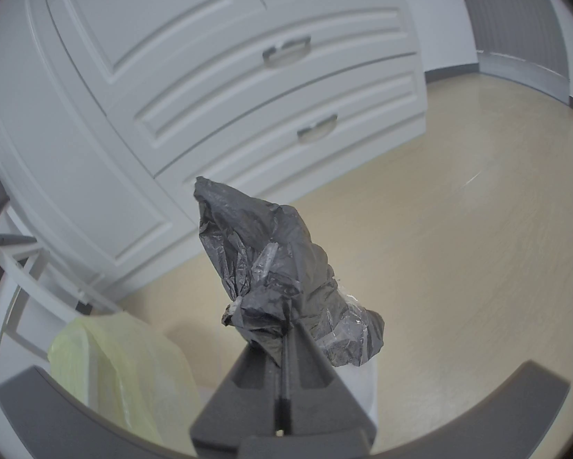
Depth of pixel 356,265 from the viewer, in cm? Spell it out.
Thirty-one centimetres.
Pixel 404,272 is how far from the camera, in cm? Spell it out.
Twenty-six centimetres.
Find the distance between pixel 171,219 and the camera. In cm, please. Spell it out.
Forty-three centimetres.
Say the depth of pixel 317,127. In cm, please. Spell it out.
Thirty-nine centimetres.
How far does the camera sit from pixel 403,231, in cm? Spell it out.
Thirty-one centimetres.
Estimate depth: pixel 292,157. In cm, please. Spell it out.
Forty-two centimetres.
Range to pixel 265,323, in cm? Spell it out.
Seven centimetres.
